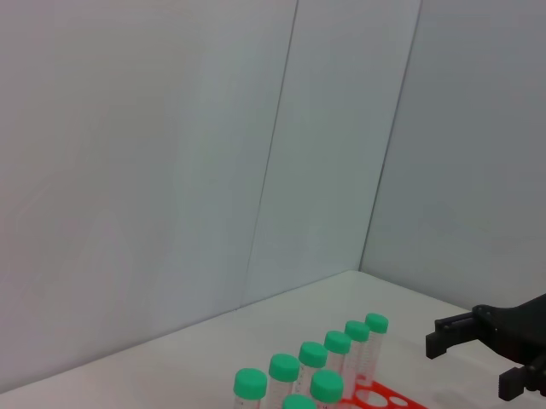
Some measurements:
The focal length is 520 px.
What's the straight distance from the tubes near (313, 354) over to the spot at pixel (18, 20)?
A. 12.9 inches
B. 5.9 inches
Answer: A.
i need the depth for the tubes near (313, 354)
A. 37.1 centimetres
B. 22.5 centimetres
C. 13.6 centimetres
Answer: A.
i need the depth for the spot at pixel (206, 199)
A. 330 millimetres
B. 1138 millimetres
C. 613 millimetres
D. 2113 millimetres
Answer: C.
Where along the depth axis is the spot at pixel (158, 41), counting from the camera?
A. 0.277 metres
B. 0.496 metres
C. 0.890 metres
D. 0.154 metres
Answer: B.
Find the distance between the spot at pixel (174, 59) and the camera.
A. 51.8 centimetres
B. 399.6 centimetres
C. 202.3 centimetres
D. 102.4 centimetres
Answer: A.
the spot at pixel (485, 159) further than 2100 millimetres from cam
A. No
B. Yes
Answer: A.
